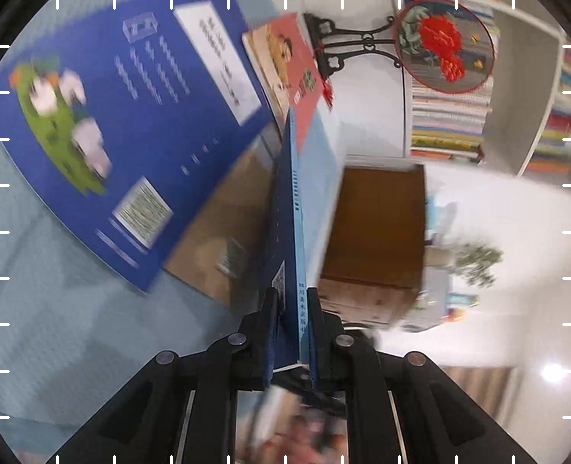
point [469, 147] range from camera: 497 mm
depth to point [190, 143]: 143 mm
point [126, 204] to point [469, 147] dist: 771 mm
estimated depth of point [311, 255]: 406 mm
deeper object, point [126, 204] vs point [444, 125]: point [444, 125]
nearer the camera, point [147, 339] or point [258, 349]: point [258, 349]
